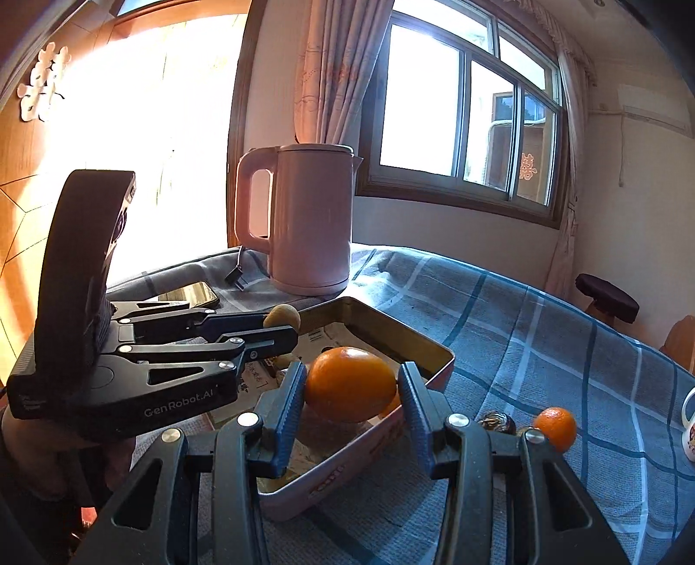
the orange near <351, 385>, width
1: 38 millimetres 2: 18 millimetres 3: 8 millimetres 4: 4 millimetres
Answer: 1
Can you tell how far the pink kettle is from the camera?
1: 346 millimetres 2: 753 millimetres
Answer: 1
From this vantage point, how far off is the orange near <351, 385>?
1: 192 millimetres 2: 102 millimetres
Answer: 2
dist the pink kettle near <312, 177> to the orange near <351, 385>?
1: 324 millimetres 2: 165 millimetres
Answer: 1
